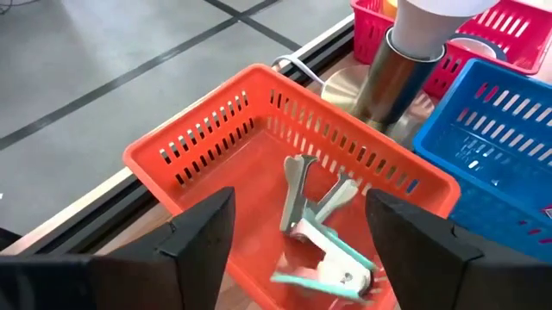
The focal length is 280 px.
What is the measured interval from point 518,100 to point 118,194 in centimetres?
29.4

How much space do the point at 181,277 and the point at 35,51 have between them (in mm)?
2379

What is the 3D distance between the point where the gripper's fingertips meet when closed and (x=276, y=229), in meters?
0.087

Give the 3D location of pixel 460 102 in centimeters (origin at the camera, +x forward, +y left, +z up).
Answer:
(23.1, -15.2, 4.6)

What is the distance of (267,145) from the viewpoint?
0.747 ft

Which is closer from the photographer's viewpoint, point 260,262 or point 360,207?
point 260,262

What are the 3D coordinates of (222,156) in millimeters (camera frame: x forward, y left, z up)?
(218, 43, 1)

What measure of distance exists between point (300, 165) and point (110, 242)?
5.39 inches

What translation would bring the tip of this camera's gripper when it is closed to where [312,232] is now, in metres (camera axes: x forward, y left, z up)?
(0.054, -0.010, -0.025)

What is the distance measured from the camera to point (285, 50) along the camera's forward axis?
173.2 centimetres

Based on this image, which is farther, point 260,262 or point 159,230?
point 260,262

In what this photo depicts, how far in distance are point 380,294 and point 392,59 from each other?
14.0 cm

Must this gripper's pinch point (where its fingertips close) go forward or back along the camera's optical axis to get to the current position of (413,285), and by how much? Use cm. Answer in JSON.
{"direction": "back", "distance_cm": 3.2}

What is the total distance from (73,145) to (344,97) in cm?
146.9

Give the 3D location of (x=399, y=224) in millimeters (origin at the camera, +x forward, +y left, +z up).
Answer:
(83, -37, -20)

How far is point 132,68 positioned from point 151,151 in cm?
177.6

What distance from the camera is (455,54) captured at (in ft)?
0.729

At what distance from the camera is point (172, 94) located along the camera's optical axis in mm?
1503

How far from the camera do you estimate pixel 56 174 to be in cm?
120.0

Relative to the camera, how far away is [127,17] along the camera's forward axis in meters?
1.995

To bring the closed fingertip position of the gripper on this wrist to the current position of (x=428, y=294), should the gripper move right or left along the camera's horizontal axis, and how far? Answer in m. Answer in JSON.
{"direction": "right", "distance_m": 0.029}

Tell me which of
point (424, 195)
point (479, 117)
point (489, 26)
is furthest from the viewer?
point (489, 26)

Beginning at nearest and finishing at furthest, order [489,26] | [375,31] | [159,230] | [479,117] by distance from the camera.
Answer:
[159,230] → [479,117] → [375,31] → [489,26]

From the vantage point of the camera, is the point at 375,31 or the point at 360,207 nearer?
the point at 360,207

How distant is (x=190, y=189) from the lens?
204 millimetres

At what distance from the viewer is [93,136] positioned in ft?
4.369

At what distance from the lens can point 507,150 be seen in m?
0.226
